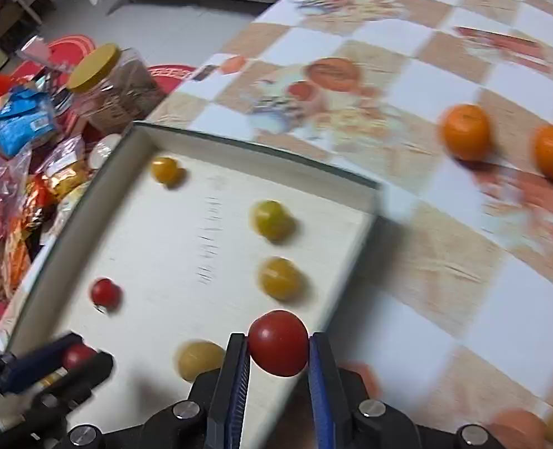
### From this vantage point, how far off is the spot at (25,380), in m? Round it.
0.13 m or so.

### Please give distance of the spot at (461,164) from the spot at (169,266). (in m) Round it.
I'd say 0.21 m.

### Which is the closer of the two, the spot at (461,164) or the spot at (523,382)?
The spot at (523,382) is nearer the lens.

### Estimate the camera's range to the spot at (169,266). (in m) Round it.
It's roughly 0.22 m from the lens.

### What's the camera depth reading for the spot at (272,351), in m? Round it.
The spot at (272,351) sits about 0.11 m away.

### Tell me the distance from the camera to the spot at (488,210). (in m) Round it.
The camera is 0.19 m from the spot at (488,210).

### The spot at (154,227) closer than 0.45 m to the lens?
Yes

